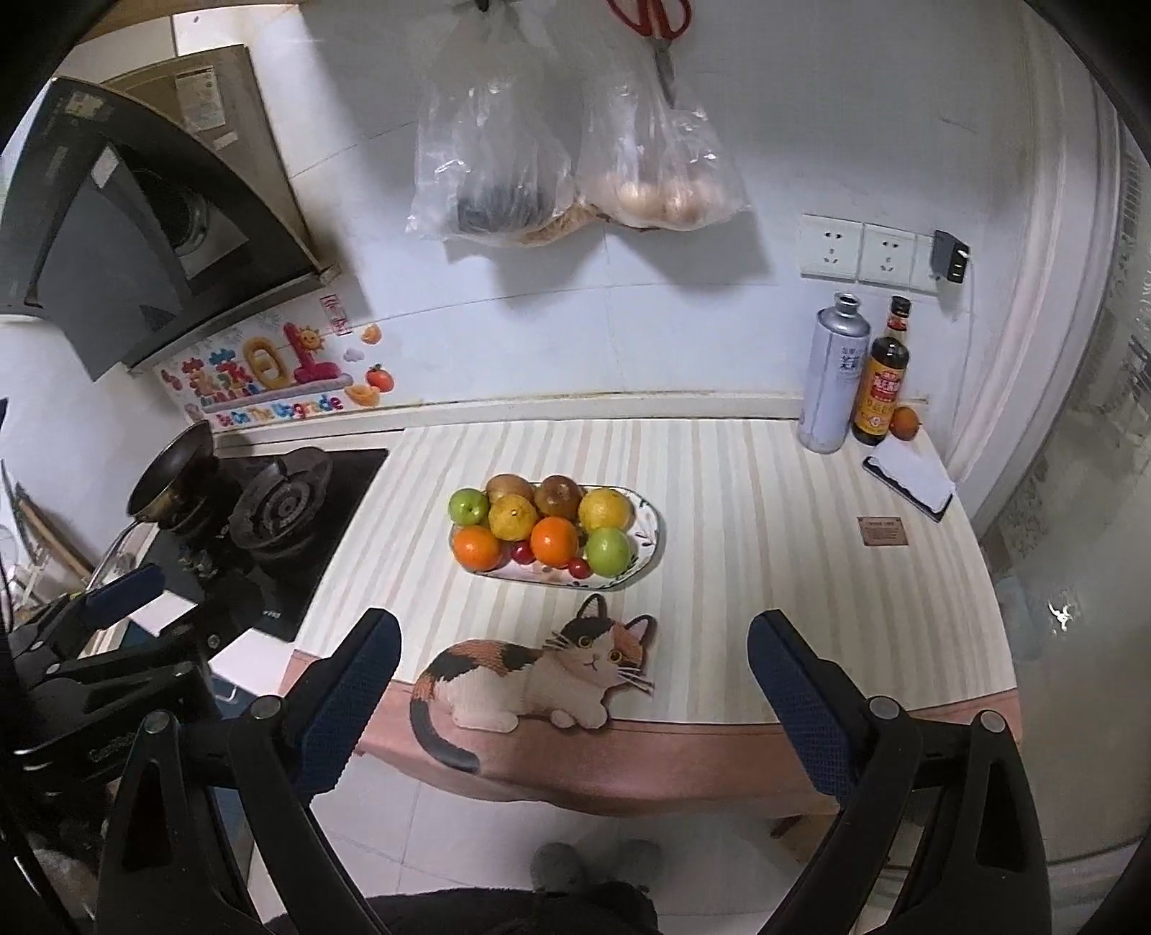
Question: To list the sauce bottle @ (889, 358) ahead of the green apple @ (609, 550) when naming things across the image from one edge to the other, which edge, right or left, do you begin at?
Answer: right

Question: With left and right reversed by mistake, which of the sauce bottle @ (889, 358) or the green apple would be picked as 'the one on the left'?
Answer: the sauce bottle

